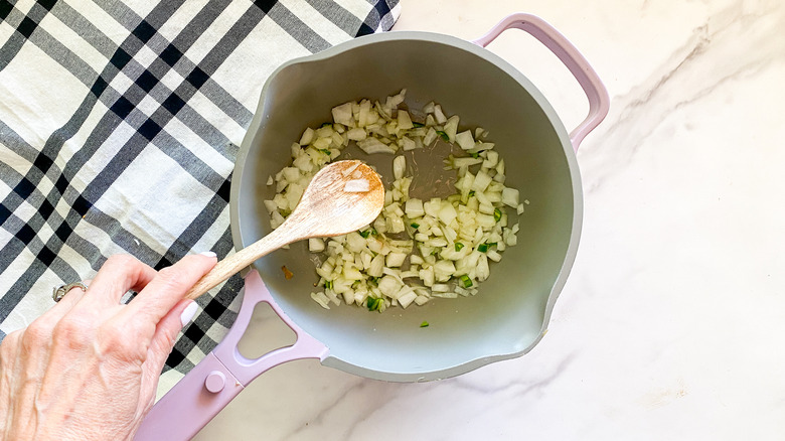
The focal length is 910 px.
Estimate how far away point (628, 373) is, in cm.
80.4
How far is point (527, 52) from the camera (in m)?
0.79
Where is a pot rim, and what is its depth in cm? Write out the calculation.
Pixel: (543, 107)
Opposite edges: (314, 55), (546, 330)
Span in the image = sqrt((546 - 314)**2 + (330 - 55)**2) = 360 px
Real span ~ 27.0 cm
Distance = focal length * real span / span in the image = 910 * 27.0 / 360 = 68.2 cm
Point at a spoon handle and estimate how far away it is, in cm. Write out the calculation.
Pixel: (245, 259)
Opposite edges: (185, 295), (295, 227)
Span in the image = sqrt((295 - 185)**2 + (295 - 227)**2) = 129 px
Real span ~ 9.4 cm
Distance = focal length * real span / span in the image = 910 * 9.4 / 129 = 66.3 cm
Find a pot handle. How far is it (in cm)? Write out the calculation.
Pixel: (567, 59)
Opposite edges: (513, 14), (605, 115)
Span in the image = sqrt((605 - 513)**2 + (115 - 14)**2) = 137 px
Real span ~ 10.5 cm
Distance = focal length * real span / span in the image = 910 * 10.5 / 137 = 69.7 cm
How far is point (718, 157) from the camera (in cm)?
80.9
